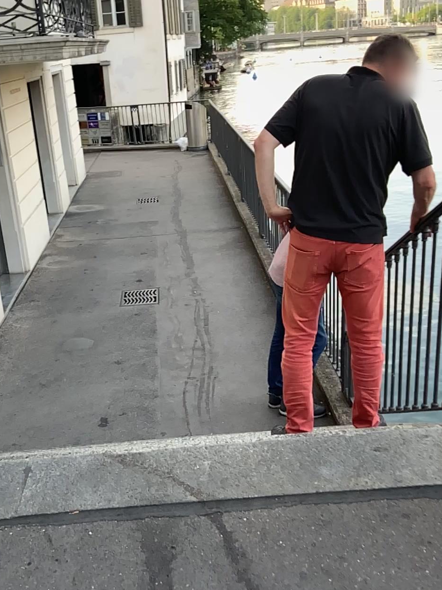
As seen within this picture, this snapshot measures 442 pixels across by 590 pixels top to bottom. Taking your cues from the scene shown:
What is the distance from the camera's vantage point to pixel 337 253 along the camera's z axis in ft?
10.3

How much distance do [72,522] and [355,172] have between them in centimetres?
174

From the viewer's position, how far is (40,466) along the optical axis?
2.46 meters

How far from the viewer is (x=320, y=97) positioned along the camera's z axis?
10.0 ft

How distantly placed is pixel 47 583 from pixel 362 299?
181 centimetres

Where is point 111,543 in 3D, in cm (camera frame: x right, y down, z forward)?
(-30, 69, 206)

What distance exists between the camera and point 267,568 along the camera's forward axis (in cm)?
194

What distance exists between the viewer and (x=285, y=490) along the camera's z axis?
2252 millimetres

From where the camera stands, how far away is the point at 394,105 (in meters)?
3.02

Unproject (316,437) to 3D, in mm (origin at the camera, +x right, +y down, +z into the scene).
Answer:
(313, 467, 2460)

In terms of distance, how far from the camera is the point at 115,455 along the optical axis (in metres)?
2.54

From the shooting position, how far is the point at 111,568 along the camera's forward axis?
1959mm

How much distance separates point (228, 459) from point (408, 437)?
60cm

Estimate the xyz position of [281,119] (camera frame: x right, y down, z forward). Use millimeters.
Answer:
(243, -710, 3114)

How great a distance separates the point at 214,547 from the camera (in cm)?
203
